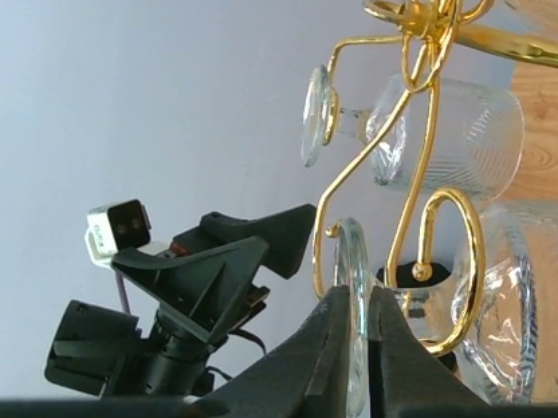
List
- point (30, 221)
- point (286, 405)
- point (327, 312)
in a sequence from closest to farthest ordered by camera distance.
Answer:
point (286, 405), point (327, 312), point (30, 221)

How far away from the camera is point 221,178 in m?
0.85

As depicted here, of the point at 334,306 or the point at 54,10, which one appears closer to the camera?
the point at 334,306

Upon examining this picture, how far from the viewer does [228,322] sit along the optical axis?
443mm

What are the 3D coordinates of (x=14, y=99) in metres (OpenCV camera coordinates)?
(-0.329, -0.138, 0.805)

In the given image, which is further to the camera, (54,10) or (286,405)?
(54,10)

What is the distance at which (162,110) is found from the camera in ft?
2.70

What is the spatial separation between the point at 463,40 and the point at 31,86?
0.70 m

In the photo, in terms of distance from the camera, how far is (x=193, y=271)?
0.45 meters

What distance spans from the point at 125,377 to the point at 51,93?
0.44 m

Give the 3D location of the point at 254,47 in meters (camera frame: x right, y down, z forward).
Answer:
(-0.030, -0.221, 0.811)

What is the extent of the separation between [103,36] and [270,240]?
427 millimetres

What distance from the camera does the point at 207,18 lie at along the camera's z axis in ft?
2.62

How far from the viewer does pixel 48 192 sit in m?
0.84

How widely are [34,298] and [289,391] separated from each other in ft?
2.82

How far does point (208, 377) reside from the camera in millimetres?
552

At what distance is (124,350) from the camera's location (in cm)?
51.0

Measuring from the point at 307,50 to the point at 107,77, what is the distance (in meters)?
0.27

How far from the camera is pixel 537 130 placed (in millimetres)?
699

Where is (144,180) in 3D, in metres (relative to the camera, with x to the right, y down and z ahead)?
(-0.179, -0.039, 0.842)

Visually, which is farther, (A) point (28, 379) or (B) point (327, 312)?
(A) point (28, 379)

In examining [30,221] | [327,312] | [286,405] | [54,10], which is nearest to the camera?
[286,405]

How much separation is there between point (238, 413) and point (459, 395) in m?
0.03
